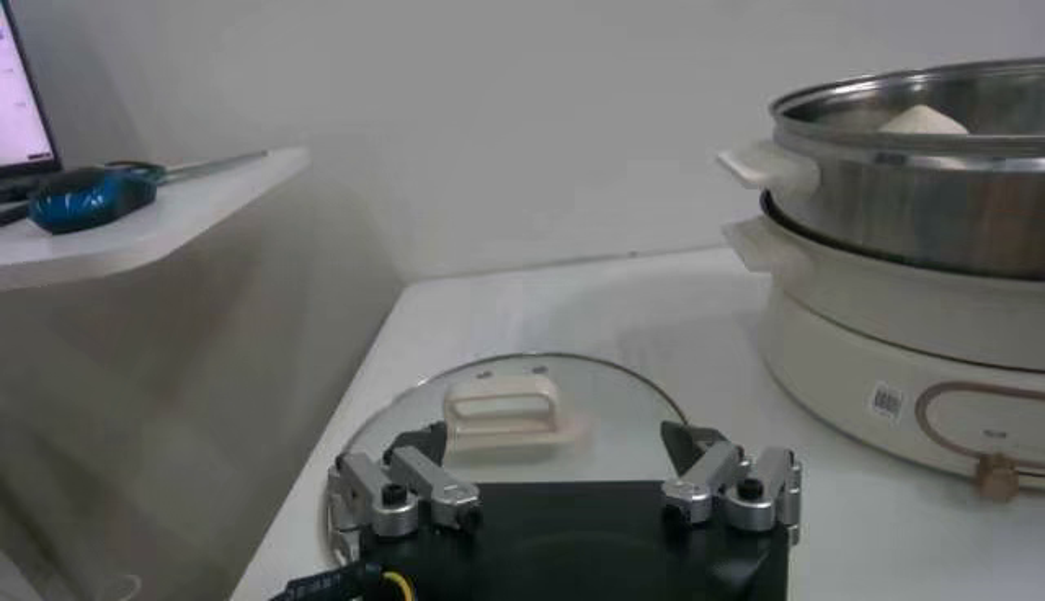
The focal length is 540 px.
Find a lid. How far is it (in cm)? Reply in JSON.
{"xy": [552, 418], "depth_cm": 39.0}
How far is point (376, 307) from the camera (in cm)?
78.0
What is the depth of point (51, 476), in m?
0.925
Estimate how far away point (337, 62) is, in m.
0.632
